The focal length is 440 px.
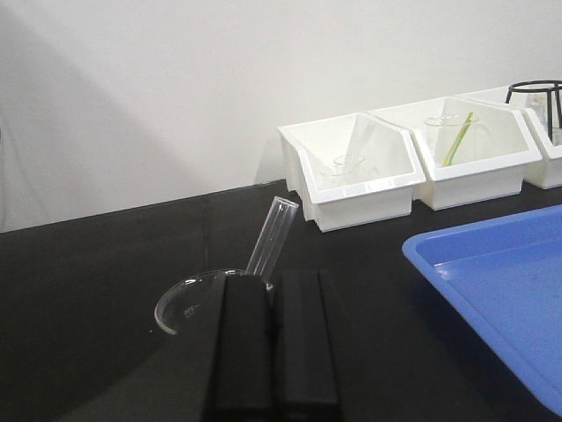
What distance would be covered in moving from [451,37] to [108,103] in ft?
2.052

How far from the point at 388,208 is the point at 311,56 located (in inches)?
13.13

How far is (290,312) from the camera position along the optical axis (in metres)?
0.094

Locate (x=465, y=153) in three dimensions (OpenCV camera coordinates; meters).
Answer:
(0.287, -0.090, 0.681)

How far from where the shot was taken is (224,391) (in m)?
0.075

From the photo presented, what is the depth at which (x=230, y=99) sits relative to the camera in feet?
2.525

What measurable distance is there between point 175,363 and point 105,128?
29.74 inches

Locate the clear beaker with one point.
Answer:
(189, 294)

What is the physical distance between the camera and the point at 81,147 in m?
0.759

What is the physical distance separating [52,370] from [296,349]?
41.3 centimetres

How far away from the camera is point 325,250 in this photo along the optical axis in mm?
546

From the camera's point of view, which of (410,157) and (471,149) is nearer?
(410,157)

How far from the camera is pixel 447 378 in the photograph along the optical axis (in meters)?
0.341

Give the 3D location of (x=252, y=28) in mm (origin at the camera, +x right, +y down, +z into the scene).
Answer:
(-48, -313, 734)

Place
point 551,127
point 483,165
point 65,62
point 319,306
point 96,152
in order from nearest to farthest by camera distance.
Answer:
point 319,306, point 483,165, point 551,127, point 65,62, point 96,152

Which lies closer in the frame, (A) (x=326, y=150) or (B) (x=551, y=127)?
(B) (x=551, y=127)

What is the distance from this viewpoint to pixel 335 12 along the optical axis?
746 millimetres

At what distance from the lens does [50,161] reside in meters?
0.760
